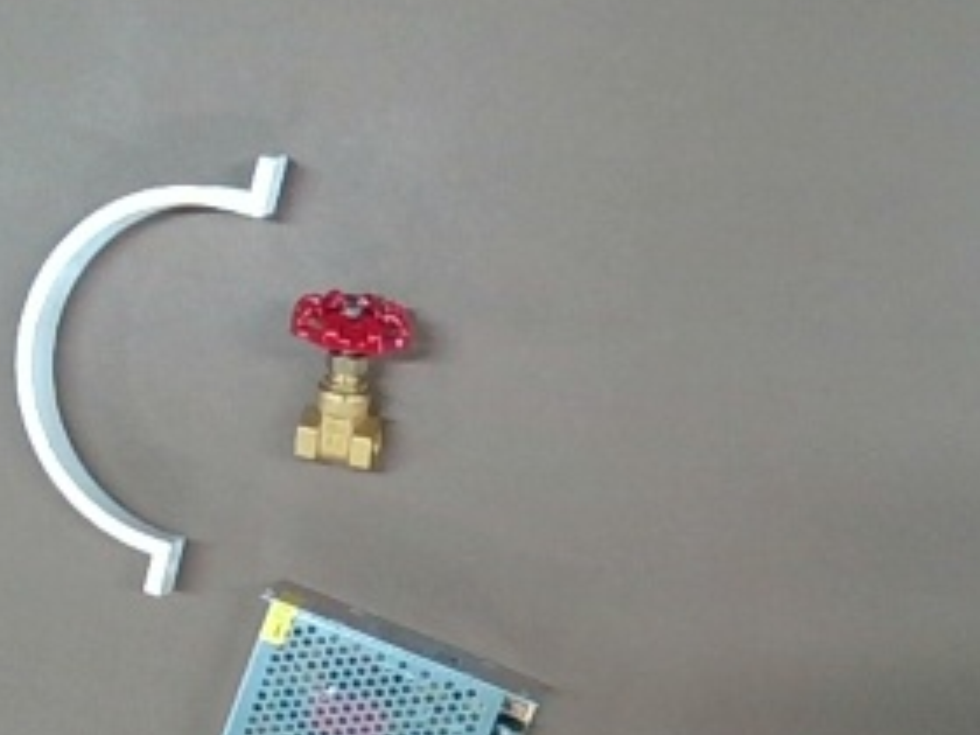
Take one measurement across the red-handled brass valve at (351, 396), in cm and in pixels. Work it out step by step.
Physical size ≈ 7.4 cm
Edges: (351, 295), (351, 467)
Size in pixels = 467 - 295 = 172 px
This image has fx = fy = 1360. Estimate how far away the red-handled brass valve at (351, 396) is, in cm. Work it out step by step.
Depth = focal length · physical size / size in pixels = 1360 · 7.4 / 172 = 58.5 cm
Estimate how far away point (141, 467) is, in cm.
62.2
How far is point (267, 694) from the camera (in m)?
0.60
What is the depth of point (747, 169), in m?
0.58
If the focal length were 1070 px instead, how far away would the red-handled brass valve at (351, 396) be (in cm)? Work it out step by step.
Depth = focal length · physical size / size in pixels = 1070 · 7.4 / 172 = 46.0 cm
